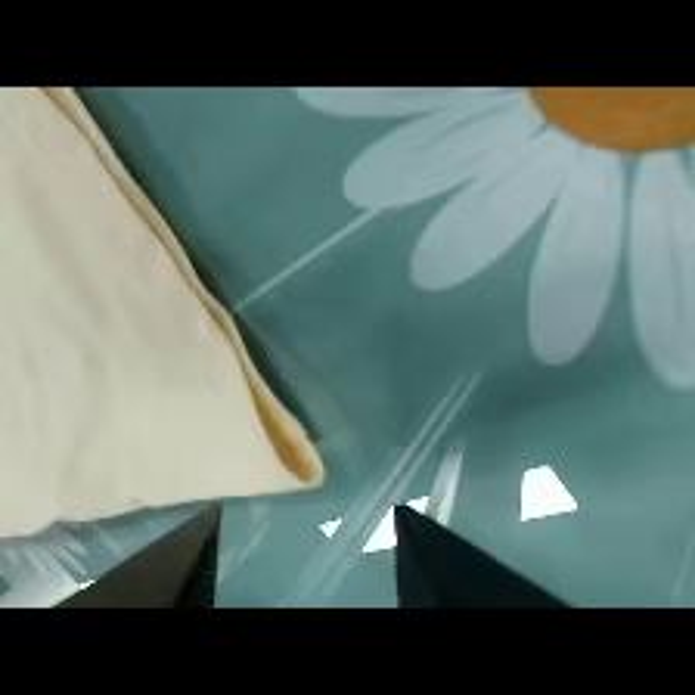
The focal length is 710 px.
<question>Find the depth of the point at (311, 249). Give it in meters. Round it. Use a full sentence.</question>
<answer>In this image, the depth of the point at (311, 249) is roughly 0.17m.</answer>
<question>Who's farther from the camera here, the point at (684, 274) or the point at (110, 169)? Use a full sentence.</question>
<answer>Between the point at (684, 274) and the point at (110, 169), the more distant from the lens is the point at (110, 169).</answer>
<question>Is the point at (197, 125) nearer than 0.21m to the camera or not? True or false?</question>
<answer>True.</answer>
